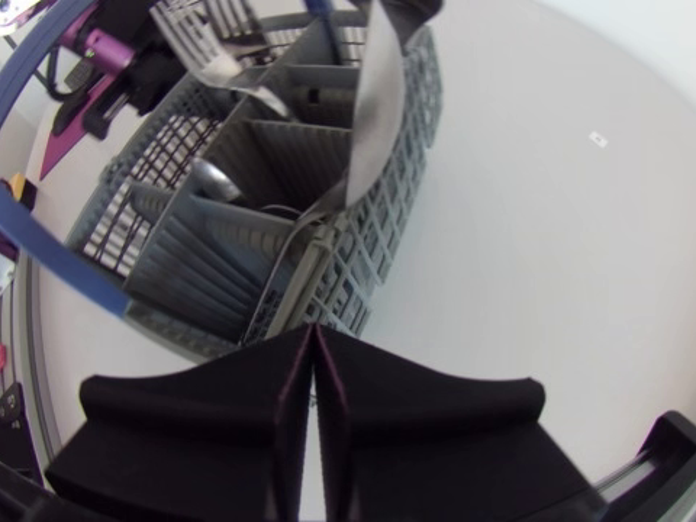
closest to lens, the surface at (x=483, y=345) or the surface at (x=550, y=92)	The surface at (x=483, y=345)
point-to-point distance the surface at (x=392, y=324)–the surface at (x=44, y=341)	392 millimetres
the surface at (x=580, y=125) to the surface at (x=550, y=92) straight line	53 millimetres
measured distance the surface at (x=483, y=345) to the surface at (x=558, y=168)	166 millimetres
